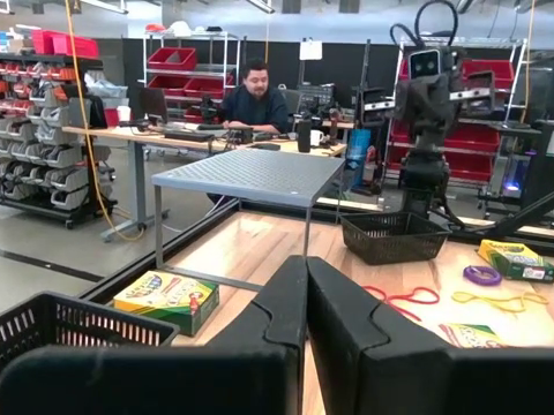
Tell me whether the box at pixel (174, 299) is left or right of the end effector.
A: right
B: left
B
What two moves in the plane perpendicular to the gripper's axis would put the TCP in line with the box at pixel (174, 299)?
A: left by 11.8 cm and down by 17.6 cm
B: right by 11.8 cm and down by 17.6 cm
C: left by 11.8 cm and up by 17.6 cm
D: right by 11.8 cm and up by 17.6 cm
A
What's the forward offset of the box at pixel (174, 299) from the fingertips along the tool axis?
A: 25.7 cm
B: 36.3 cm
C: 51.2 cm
A
